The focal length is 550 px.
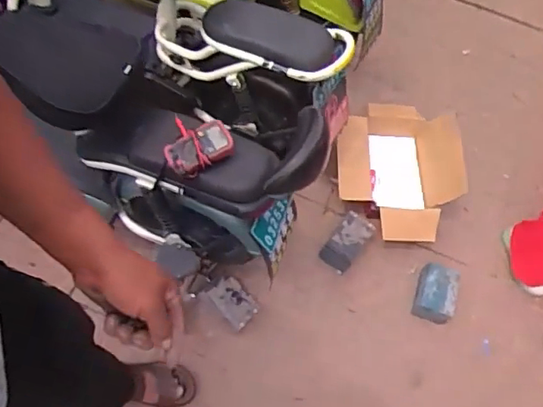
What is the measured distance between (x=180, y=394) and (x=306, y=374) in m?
0.363

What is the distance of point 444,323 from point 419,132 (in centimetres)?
64.1

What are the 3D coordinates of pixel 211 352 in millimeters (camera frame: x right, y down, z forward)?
(-172, 431, 1578)

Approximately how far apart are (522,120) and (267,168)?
143.2 cm

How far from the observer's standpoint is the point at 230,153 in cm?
107.8

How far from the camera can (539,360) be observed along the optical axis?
170.1cm

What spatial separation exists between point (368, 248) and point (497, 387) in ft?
1.848

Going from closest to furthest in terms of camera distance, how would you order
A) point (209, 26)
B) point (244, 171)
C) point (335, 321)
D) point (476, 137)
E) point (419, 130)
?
1. point (244, 171)
2. point (209, 26)
3. point (335, 321)
4. point (419, 130)
5. point (476, 137)

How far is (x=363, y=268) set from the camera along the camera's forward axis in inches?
68.13

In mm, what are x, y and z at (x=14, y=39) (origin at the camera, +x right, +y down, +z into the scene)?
(-480, -305, 1022)

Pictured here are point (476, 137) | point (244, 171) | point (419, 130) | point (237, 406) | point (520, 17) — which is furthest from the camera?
point (520, 17)

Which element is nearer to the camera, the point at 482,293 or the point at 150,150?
the point at 150,150

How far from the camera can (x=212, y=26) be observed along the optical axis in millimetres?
1364

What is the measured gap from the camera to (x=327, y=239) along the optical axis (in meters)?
1.790

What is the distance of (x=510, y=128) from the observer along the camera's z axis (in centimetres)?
209.7

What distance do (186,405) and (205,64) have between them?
2.969ft

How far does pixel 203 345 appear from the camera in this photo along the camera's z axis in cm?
158.8

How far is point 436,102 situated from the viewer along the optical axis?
212.0 cm

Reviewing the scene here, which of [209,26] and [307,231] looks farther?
[307,231]

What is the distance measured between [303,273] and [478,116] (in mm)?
978

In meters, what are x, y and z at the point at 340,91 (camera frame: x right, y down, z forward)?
(0.189, -0.306, 1.502)

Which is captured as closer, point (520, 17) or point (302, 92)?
point (302, 92)

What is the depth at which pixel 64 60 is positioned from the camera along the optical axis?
1011 mm
